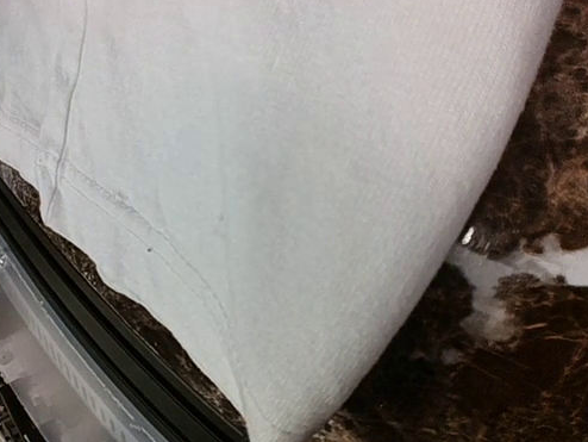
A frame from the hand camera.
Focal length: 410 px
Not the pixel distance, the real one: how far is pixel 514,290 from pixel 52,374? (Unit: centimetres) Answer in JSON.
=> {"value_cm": 33.0}
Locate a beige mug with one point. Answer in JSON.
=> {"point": null}
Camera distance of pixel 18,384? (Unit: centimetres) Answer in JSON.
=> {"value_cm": 45.6}
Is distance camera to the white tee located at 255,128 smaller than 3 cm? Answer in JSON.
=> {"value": false}
